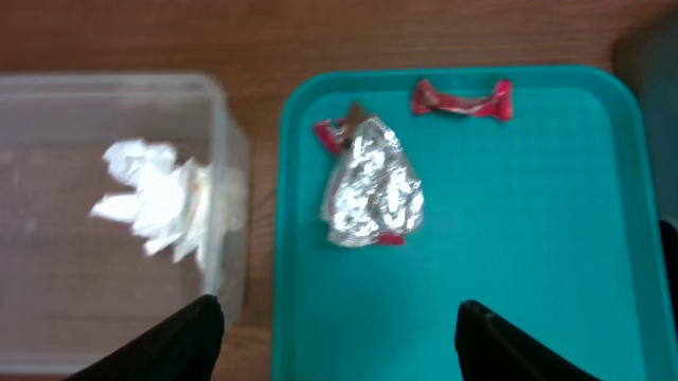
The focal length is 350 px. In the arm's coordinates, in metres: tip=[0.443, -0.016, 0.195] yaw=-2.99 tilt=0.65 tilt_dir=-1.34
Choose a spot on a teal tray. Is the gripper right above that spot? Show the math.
Teal tray: pixel (535, 241)
Where the gripper would land: (351, 276)
Error right in the image ≈ 0.152 m
Error up in the image ≈ 0.030 m
Image right, in the arm's axes = (cos(yaw), sin(yaw)) = (cos(-2.99), sin(-2.99)) = (-0.989, -0.151)
Image up, in the arm's axes = (-sin(yaw), cos(yaw)) = (0.151, -0.989)
Move = error right * image right + error up * image up = 0.152 * (-0.989, -0.151) + 0.030 * (0.151, -0.989) = (-0.146, -0.053) m
Target = tip + move = (0.443, -0.016) + (-0.146, -0.053) = (0.297, -0.069) m
Distance to move = sqrt((-0.146)^2 + (-0.053)^2) = 0.155 m
Lined up (within 0.02 m)? 0.155 >= 0.02, so no
